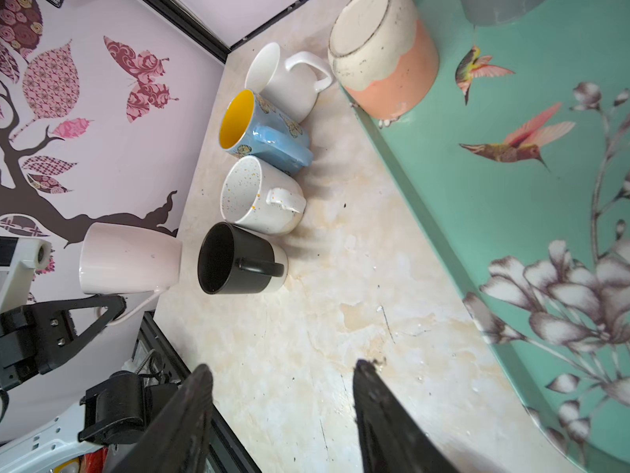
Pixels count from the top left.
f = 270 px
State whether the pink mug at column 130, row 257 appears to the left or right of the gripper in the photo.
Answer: left
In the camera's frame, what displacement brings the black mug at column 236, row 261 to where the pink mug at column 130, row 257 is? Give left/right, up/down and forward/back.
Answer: left 12 centimetres / up 1 centimetre / back 1 centimetre
